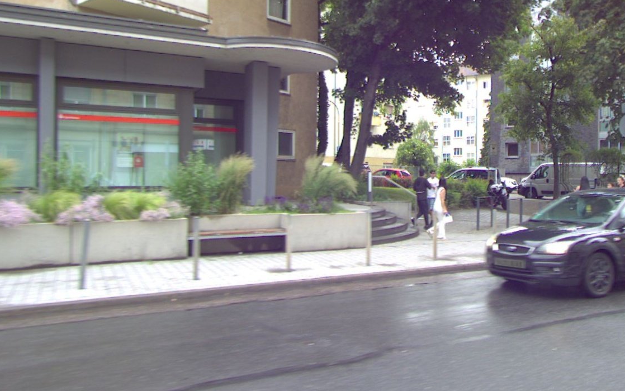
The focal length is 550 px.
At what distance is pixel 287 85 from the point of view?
74.4 feet

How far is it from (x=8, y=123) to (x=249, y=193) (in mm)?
5746

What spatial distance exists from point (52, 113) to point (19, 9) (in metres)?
2.38

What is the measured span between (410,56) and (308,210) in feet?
46.7

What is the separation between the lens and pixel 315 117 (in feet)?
78.0

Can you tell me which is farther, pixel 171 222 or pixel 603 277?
pixel 171 222

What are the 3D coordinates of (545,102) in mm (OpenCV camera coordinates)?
(12388, -4723, 27712)

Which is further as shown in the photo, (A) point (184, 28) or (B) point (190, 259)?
(A) point (184, 28)

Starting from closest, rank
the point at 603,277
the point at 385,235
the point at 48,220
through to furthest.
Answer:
the point at 603,277 < the point at 48,220 < the point at 385,235

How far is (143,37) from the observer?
13.7 meters

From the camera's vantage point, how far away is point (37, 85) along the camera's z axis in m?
13.5

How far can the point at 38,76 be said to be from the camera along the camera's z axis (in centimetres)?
1340

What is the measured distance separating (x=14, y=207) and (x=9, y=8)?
4910mm

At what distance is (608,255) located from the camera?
7210 millimetres

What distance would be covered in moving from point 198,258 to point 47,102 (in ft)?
19.5

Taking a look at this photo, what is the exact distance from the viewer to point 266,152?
16027 millimetres

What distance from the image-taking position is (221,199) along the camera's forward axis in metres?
12.1

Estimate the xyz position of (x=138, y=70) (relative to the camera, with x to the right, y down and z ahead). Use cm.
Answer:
(-426, -302, 1443)

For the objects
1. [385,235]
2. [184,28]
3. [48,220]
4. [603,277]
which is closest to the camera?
[603,277]

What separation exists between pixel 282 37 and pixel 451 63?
1369 cm

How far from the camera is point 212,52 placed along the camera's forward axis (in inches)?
585

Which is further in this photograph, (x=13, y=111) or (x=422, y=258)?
(x=13, y=111)

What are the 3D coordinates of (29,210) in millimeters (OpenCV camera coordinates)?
(-4689, 213, 10134)
